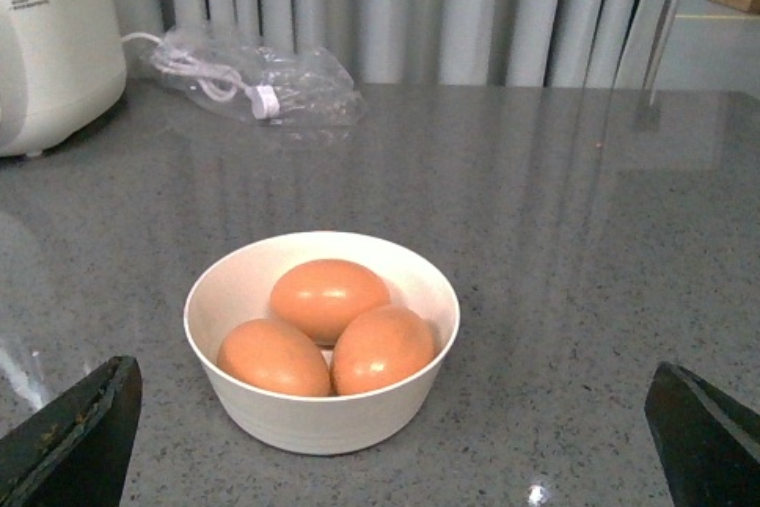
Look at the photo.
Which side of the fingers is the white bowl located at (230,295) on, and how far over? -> left by 5.8 cm
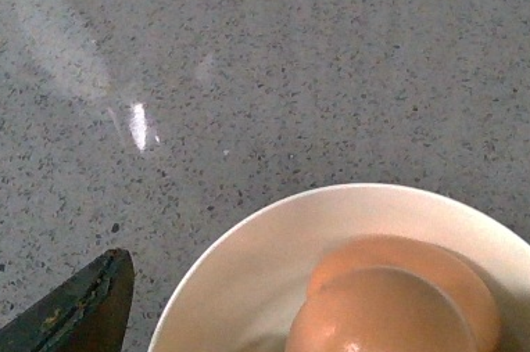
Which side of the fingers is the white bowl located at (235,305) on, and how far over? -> left by 2.8 cm
